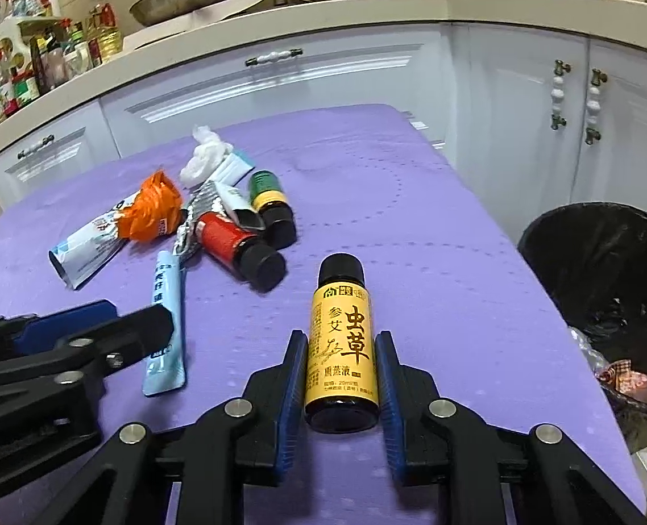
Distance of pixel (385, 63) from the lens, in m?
0.684
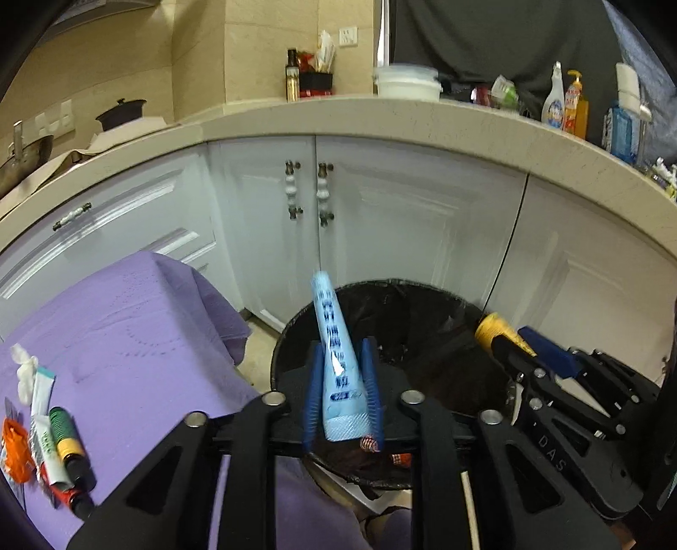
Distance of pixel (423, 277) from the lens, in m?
0.421
